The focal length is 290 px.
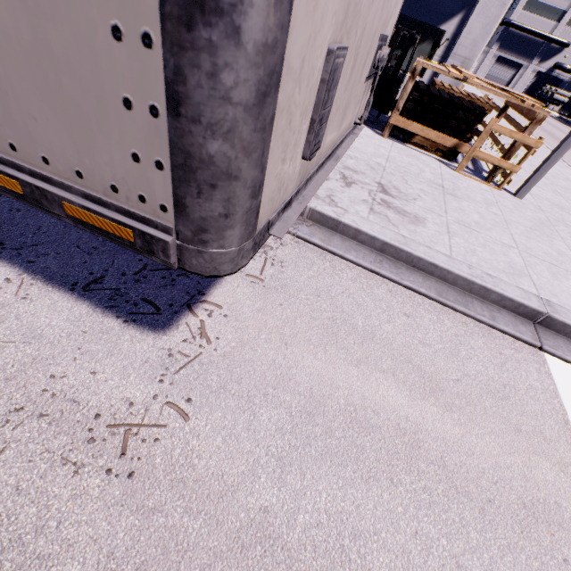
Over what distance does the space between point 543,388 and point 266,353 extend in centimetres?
301

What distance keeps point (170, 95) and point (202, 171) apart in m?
0.16

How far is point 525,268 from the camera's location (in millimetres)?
4297

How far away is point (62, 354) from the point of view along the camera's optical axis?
78.5 inches

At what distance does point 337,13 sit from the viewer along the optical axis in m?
0.85

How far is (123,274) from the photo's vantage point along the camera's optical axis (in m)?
2.59

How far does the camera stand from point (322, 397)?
229 cm

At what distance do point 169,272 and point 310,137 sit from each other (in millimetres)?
2115

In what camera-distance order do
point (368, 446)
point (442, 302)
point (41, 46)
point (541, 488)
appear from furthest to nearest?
1. point (442, 302)
2. point (541, 488)
3. point (368, 446)
4. point (41, 46)

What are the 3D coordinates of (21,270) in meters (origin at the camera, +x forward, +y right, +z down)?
(2.35, -2.17, -0.12)

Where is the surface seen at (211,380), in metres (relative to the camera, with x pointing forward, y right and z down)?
(2.15, -0.55, 0.72)

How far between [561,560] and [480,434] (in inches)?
31.8

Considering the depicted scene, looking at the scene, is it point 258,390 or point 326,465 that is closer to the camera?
point 326,465

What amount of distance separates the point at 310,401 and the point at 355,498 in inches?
26.1

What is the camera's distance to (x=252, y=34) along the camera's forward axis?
1.73ft

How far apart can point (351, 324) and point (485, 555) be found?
183 cm

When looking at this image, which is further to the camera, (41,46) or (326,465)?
(326,465)

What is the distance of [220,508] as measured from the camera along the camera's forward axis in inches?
65.3

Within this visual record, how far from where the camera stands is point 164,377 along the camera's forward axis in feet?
6.80

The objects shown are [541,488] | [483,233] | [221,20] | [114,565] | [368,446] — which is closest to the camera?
[221,20]

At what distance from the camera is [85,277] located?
8.08 feet

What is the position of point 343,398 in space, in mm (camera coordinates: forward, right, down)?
(2336, 471, 923)

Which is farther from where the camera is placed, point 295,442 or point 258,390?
point 258,390
